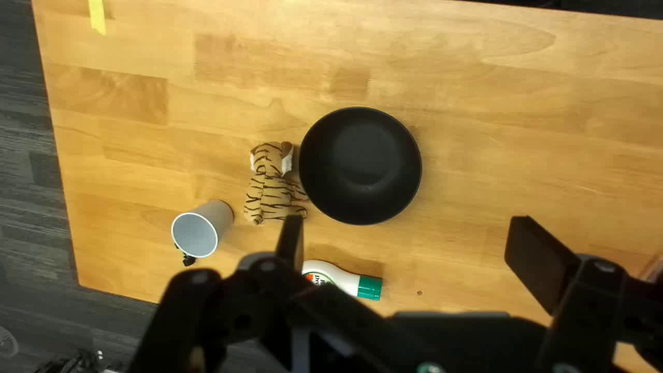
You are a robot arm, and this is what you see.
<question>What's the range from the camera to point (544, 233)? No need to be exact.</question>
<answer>0.14 m</answer>
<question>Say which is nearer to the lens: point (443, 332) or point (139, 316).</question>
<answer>point (443, 332)</answer>
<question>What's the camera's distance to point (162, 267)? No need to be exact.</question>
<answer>0.74 m</answer>
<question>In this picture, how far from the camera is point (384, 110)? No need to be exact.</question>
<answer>0.56 m</answer>
